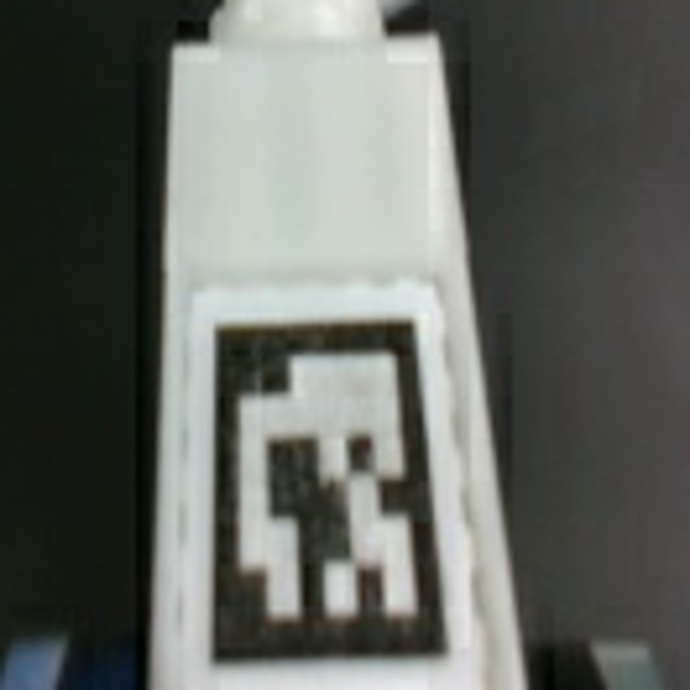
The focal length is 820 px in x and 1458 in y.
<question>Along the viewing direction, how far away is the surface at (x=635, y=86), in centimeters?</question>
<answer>Close to 20.6 centimeters.</answer>
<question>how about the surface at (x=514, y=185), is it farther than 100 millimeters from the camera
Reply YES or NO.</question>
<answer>YES.</answer>
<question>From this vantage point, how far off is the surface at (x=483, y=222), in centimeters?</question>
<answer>It's roughly 19.4 centimeters from the lens.</answer>
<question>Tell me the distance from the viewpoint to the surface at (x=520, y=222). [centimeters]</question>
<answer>I'd estimate 19.4 centimeters.</answer>
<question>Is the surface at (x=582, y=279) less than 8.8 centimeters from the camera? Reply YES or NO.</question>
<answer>NO.</answer>
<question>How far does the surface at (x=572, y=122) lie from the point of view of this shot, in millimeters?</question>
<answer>Somewhere near 203 millimeters.</answer>
